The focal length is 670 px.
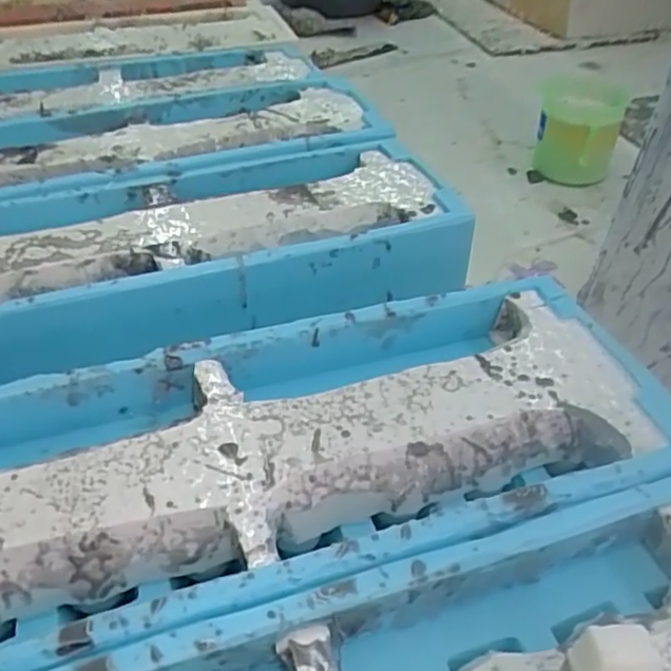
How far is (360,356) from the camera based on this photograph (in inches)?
16.87

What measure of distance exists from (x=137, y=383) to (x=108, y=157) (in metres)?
0.314

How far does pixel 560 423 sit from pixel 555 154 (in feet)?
1.622

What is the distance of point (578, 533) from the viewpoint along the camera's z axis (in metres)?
0.314

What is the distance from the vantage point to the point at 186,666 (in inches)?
10.50

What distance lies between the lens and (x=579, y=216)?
0.731m

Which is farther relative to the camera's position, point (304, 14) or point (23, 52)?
point (304, 14)

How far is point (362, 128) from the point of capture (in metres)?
0.636

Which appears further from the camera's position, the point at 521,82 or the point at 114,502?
the point at 521,82

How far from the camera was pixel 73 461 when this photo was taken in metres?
0.332

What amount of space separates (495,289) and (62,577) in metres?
0.296

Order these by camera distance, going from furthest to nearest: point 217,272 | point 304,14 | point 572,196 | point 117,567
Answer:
1. point 304,14
2. point 572,196
3. point 217,272
4. point 117,567

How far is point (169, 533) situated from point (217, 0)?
93.5 cm

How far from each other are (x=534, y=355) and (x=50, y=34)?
0.843m

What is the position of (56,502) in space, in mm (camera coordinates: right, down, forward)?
(-132, 79, 314)

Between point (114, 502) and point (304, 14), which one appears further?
point (304, 14)

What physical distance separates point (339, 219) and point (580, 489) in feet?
0.981

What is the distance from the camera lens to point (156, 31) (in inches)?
35.96

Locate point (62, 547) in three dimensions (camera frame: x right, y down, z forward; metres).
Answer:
(-0.123, 0.096, 0.301)

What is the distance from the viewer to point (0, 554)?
29.5 centimetres

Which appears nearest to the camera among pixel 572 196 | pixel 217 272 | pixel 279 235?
pixel 217 272

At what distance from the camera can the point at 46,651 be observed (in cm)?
26.0

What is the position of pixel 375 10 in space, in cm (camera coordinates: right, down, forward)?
(7.2, -59.3, 121.5)
